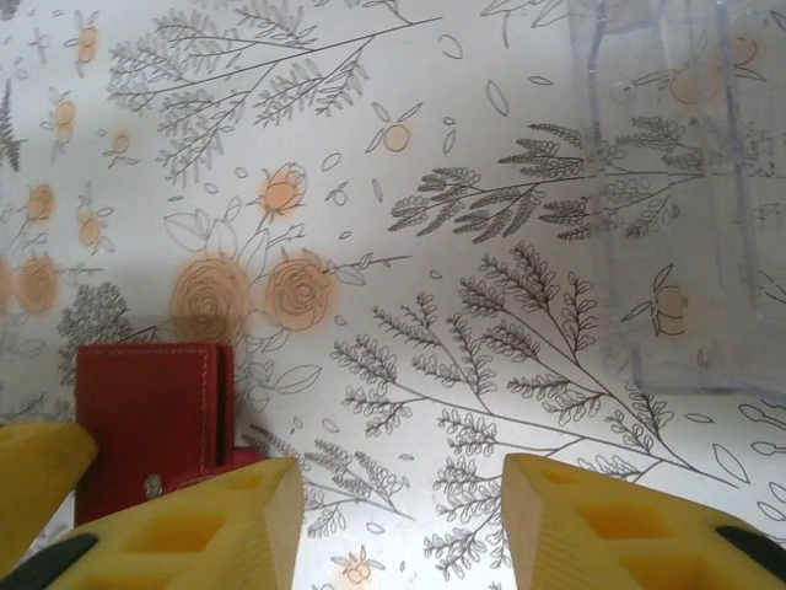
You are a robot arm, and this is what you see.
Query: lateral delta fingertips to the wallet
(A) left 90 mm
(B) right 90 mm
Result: (A) left 90 mm
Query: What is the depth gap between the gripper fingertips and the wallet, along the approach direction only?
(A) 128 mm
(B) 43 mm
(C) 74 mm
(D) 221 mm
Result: (C) 74 mm
